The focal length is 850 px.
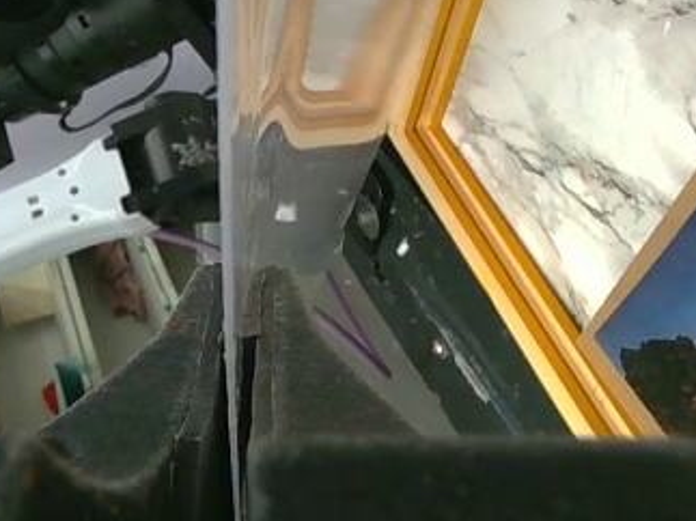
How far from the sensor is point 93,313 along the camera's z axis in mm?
3121

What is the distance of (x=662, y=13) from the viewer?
30.8 cm

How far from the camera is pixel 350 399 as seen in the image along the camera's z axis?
0.085 meters

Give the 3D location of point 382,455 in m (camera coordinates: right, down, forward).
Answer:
(0.001, 0.008, 0.034)

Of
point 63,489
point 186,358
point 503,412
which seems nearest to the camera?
point 63,489

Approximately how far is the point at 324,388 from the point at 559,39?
0.309m

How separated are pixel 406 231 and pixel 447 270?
4.8cm

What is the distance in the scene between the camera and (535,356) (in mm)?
420

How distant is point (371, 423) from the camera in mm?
80

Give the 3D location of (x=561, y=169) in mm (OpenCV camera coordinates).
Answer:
(97, -42, 390)

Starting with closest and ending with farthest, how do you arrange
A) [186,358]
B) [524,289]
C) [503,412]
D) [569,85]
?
1. [186,358]
2. [569,85]
3. [524,289]
4. [503,412]

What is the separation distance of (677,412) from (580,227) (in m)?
0.087

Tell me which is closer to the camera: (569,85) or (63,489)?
(63,489)

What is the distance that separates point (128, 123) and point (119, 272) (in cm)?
273.7

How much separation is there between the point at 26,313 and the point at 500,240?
285.1 centimetres

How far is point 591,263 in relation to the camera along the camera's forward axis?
39.1 centimetres

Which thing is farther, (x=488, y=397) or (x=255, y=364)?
(x=488, y=397)

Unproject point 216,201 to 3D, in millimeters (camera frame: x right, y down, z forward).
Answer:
(-89, -40, 567)

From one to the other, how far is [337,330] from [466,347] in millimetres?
218

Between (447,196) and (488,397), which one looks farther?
(488,397)

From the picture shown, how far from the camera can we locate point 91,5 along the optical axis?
1.154 ft

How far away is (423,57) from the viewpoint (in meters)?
0.447

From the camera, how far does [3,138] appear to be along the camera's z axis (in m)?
0.396
